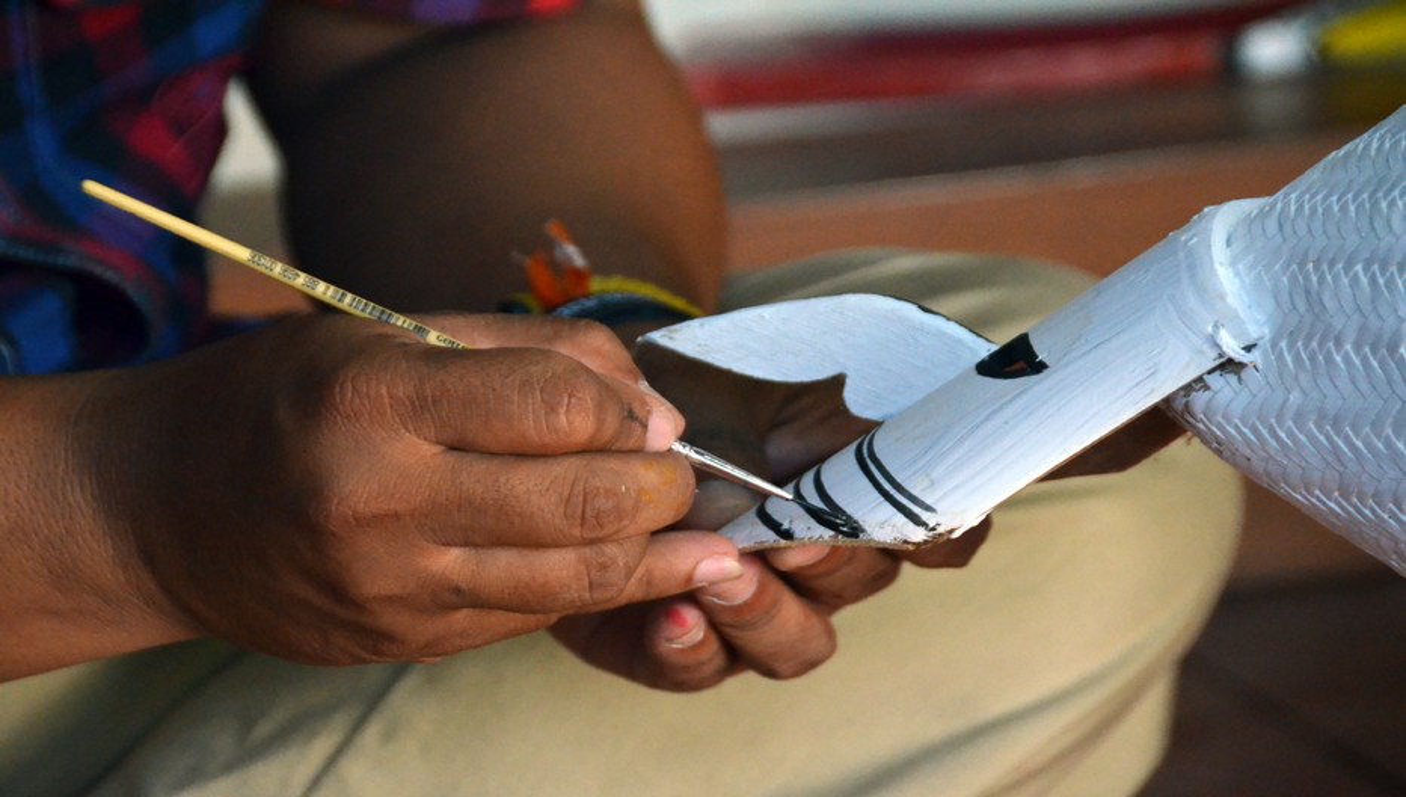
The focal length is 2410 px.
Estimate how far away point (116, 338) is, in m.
0.692
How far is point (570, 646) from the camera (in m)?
0.638
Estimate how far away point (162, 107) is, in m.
0.712
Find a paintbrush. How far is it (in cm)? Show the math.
Location: (379, 313)
Opposite edges: (83, 186), (825, 512)
Span in the image = sqrt((825 - 83)^2 + (512 - 186)^2) = 810 px
Physical span: about 17.5 cm
Distance from the camera = focal length * physical span / span in the image = 2410 * 17.5 / 810 = 52.1 cm
